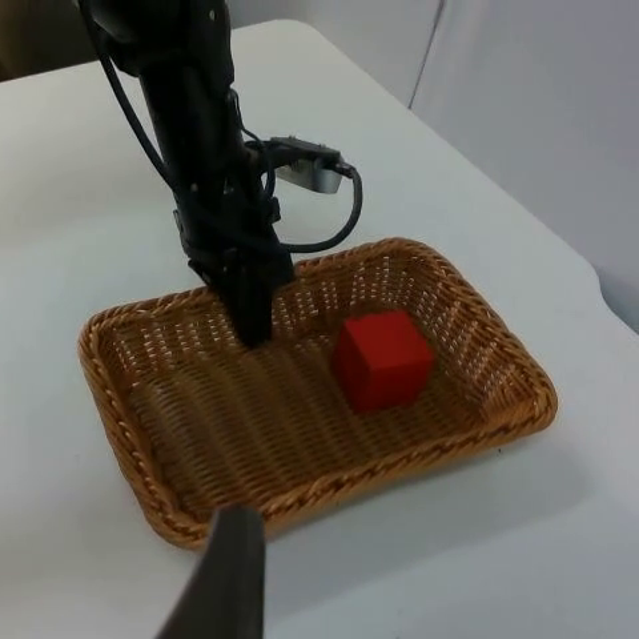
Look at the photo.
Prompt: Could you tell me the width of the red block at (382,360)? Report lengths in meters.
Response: 0.076 m

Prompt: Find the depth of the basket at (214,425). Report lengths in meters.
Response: 0.583 m

